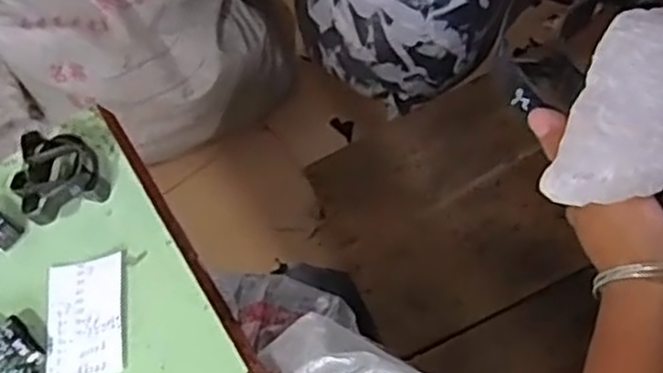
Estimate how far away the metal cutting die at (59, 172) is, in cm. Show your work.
Edges: (9, 185), (110, 185)
Physical size ≈ 13.1 cm
Size in pixels = 110 − 9 = 101 px
Focal length ≈ 730 px
Depth = focal length × physical size ÷ size in pixels = 730 × 13.1 ÷ 101 = 94.7 cm
